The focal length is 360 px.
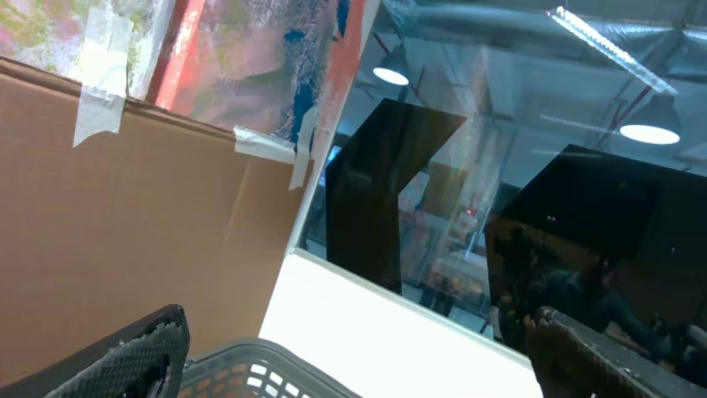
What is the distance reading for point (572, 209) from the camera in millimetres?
696

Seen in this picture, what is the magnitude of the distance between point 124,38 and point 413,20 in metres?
0.651

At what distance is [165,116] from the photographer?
1.676 ft

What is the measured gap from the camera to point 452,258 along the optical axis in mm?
783

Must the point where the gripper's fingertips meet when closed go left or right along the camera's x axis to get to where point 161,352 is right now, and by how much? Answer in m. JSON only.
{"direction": "left", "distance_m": 0.047}

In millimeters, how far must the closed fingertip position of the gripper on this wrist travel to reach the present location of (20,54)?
470

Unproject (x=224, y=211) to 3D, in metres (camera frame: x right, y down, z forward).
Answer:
(-0.246, 0.023, 0.673)

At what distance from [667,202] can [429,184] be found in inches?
17.14

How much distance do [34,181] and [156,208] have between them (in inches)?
6.27

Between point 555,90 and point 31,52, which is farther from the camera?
point 555,90

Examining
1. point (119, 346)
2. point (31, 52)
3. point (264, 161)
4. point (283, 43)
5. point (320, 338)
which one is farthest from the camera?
point (320, 338)

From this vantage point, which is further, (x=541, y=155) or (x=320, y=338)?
(x=320, y=338)

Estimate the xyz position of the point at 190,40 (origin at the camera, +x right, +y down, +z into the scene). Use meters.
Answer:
(-0.238, -0.229, 0.513)

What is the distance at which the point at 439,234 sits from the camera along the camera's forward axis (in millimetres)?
800

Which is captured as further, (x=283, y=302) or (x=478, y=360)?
(x=283, y=302)

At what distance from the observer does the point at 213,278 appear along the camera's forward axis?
2.314 ft

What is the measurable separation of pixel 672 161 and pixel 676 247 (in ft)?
0.500

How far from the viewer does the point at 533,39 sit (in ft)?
2.484

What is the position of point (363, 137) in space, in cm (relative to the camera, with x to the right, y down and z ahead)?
(2.1, -15.5, 90.1)

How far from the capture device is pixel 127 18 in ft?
1.422

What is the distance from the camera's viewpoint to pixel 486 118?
0.782 meters

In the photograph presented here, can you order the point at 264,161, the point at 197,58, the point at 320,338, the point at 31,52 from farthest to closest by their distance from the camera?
the point at 320,338 → the point at 264,161 → the point at 197,58 → the point at 31,52

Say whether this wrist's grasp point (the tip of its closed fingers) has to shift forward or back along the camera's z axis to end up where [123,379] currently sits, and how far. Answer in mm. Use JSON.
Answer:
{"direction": "back", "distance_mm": 21}

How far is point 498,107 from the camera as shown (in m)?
0.773

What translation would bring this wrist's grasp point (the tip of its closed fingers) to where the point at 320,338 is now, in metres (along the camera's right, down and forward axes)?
(-0.082, 0.298, 0.758)

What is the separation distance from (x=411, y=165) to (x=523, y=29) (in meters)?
0.375

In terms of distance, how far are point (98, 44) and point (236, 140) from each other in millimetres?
257
